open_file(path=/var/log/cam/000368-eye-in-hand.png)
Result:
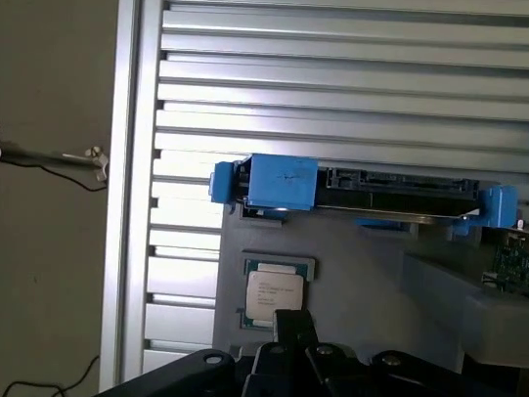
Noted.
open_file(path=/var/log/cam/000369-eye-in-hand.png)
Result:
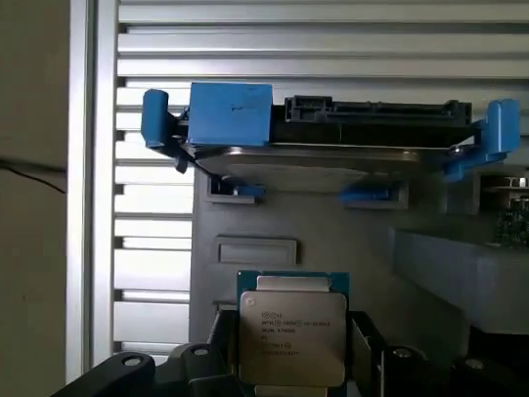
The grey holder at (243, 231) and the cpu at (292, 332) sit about 5.6 inches from each other.
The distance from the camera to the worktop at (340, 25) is 11.1 inches.
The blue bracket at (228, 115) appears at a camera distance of 4.8 inches.
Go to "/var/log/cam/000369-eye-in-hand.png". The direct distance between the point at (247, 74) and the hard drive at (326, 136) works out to 7.0 inches.
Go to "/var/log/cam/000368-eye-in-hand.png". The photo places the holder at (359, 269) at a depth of 11.8 inches.
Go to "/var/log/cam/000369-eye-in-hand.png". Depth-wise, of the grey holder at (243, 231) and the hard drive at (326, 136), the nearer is the hard drive.
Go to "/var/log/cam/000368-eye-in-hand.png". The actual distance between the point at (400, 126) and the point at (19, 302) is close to 51.4 inches.
